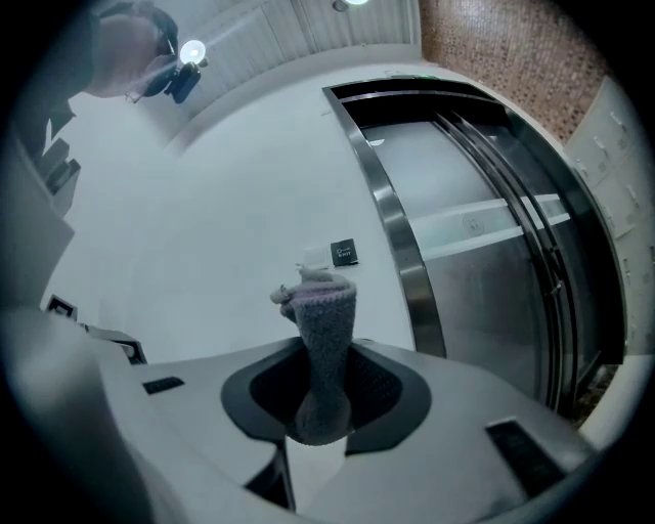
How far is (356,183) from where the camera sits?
536 millimetres

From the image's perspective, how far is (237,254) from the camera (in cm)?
56.9

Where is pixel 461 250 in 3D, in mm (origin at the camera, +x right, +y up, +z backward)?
(535, 14, -503)

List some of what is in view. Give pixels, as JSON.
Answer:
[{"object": "grey knitted cloth", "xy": [323, 317]}]

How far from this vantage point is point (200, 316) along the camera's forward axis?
1.721 feet

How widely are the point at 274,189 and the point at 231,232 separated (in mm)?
272

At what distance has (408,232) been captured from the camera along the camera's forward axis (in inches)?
17.57

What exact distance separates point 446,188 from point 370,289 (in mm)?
640

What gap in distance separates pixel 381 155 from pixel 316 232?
657mm

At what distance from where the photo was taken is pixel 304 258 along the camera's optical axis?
19.35 inches

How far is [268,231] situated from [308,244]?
181 millimetres

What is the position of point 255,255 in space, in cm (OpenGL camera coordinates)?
(-27.2, -0.6, -54.5)

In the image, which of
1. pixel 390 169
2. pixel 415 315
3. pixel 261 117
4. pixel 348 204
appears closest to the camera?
pixel 415 315

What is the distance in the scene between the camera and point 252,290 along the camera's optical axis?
19.73 inches

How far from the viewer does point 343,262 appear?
18.02 inches

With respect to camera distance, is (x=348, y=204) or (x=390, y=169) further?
(x=390, y=169)

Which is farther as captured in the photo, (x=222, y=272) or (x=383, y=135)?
(x=383, y=135)

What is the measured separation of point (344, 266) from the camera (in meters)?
0.45
